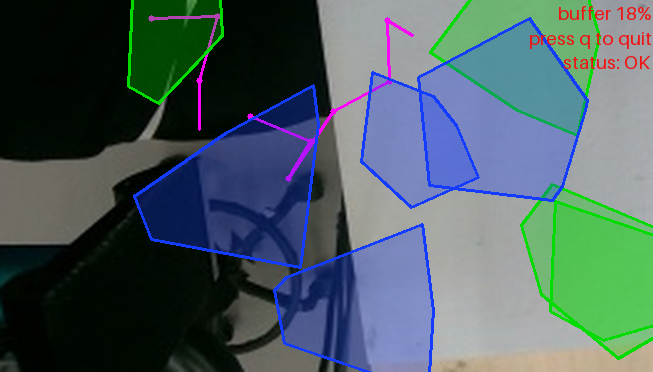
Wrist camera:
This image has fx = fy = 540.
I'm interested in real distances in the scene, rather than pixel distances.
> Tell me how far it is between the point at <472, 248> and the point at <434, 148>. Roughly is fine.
approx 9 centimetres
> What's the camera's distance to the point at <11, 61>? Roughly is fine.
The point at <11, 61> sits about 41 centimetres away.
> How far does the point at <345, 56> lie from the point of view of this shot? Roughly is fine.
About 38 centimetres.
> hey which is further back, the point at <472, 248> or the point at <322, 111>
That's the point at <322, 111>.
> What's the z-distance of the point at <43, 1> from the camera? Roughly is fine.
I'd estimate 39 centimetres.
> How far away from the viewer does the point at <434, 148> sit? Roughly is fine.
Maybe 40 centimetres.
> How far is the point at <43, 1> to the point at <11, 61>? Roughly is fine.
About 5 centimetres.
